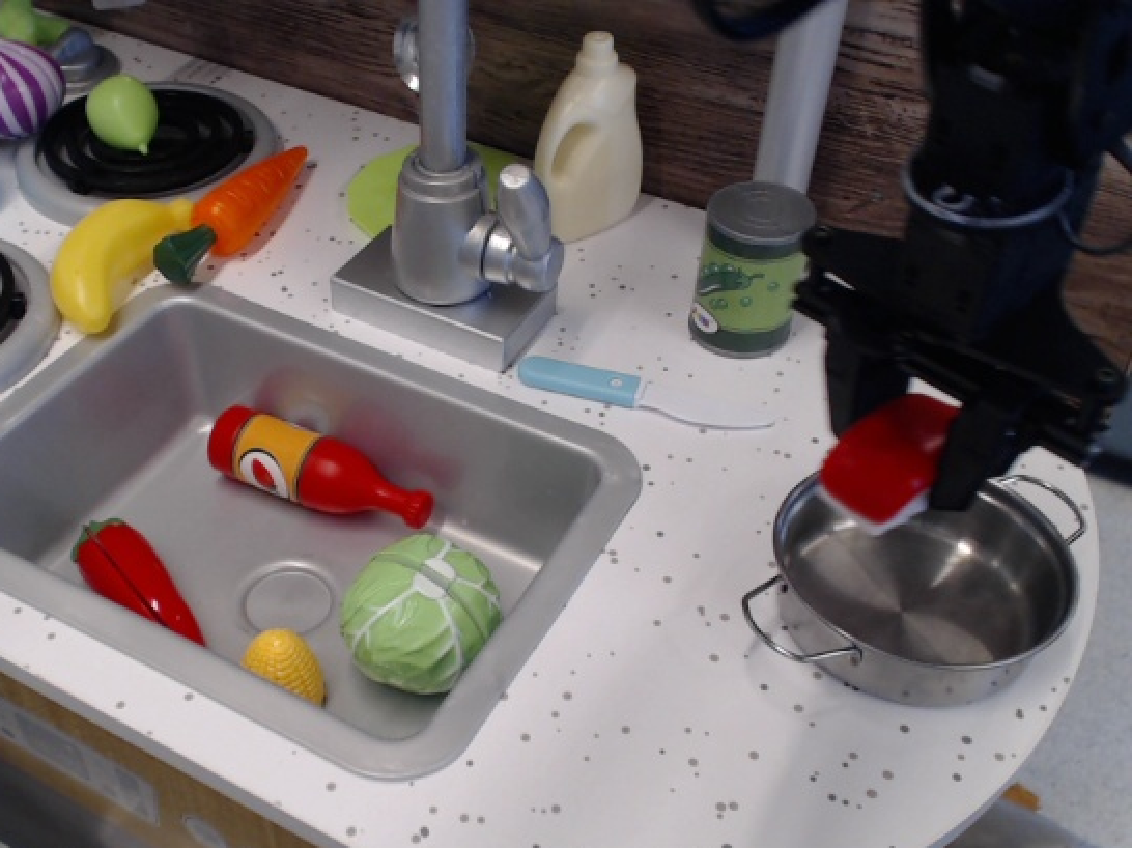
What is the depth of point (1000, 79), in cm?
29.3
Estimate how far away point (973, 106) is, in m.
0.301
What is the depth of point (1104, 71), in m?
0.279
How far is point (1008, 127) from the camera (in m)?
0.297
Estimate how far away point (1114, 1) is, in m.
0.263
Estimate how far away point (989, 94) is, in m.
0.296
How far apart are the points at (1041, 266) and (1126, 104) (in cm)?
5.4
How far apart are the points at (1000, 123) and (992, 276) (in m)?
0.043
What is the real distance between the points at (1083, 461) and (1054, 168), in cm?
8.3
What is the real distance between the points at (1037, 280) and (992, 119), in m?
0.066
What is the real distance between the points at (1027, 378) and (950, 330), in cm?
2.4
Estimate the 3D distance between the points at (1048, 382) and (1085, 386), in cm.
0.9
